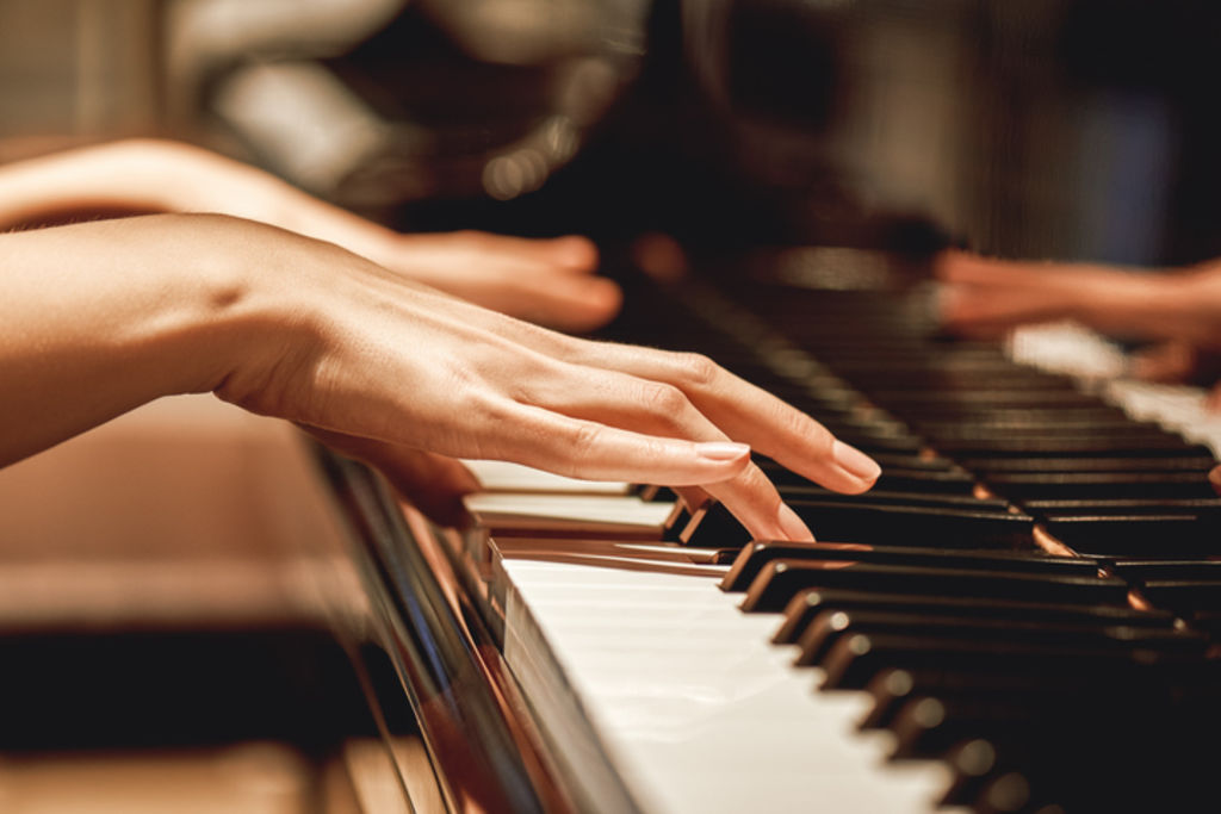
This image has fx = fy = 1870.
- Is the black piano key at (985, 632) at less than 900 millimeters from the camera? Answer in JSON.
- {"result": true}
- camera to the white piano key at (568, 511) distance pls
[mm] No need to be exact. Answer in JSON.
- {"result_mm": 499}
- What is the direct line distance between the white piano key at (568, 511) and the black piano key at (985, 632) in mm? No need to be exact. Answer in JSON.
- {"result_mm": 136}
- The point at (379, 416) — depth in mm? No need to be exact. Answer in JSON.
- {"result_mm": 462}
